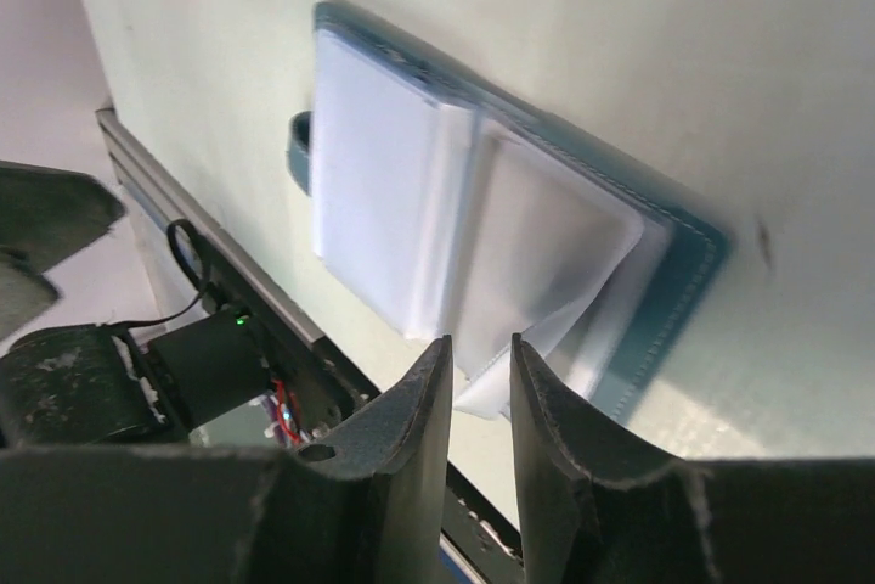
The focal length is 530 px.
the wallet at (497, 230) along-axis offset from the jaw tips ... 3 centimeters.
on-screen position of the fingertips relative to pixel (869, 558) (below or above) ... Above.
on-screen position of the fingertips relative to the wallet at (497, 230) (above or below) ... Below.
